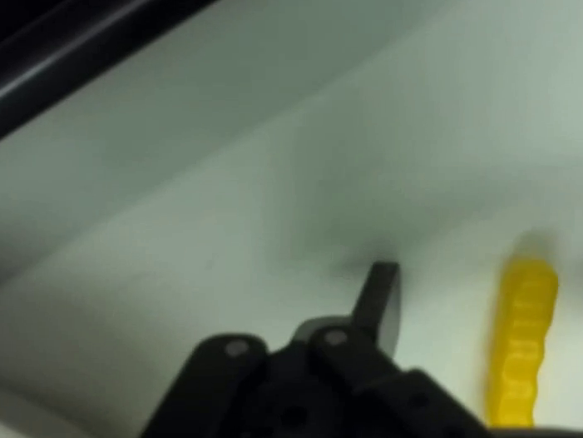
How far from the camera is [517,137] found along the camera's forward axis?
0.483 feet

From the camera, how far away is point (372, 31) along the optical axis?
5.69 inches

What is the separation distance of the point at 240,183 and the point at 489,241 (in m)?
0.067

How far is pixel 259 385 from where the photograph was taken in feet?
0.368

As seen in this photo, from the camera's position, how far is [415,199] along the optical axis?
0.509 ft

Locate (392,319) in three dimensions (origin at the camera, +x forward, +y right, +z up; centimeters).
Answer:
(15.0, 2.5, -2.5)

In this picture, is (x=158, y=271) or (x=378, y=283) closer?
(x=378, y=283)

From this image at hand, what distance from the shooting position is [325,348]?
0.118 meters

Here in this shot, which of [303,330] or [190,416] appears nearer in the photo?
[190,416]

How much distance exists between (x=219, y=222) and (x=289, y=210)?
0.019m

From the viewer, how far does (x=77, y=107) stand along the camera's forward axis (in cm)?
15.9

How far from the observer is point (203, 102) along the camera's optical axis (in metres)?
0.155

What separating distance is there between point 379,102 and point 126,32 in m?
0.059

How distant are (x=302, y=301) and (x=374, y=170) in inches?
1.62

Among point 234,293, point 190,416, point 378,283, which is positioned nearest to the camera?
point 190,416

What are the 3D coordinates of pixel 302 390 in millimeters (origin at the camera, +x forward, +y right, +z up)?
(115, 2, -32)

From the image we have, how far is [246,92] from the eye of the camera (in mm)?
153

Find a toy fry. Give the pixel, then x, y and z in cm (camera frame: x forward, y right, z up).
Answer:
(522, 338), at (15.7, 6.2, -3.2)
